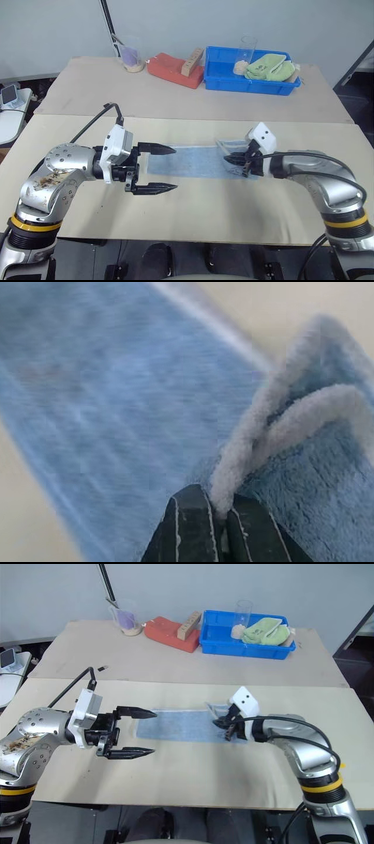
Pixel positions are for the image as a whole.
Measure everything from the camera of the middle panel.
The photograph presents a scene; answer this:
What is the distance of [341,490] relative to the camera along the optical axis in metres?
0.101

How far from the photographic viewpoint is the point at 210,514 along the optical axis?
0.076 metres

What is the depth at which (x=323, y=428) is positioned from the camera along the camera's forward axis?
0.342 ft

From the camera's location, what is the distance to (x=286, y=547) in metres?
0.069

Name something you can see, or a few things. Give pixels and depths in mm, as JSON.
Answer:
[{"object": "towel", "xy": [88, 404], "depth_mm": 168}]

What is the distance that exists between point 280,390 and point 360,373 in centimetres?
3.3

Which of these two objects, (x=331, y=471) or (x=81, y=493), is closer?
(x=331, y=471)

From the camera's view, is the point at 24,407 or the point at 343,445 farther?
the point at 24,407

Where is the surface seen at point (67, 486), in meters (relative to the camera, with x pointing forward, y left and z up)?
(0.152, 0.043, -0.023)

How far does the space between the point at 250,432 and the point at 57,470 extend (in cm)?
9.3

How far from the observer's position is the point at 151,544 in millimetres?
71

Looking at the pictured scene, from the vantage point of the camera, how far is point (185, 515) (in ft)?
0.248

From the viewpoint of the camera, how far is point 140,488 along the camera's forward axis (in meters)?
0.142

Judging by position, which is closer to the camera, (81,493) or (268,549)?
(268,549)

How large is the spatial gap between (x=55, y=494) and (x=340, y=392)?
0.103 meters

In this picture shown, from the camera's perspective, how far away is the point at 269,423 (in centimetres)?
9.2

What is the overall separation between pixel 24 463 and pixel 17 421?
2.0 centimetres

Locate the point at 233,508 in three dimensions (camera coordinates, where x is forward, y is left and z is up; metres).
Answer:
(0.079, -0.009, -0.016)
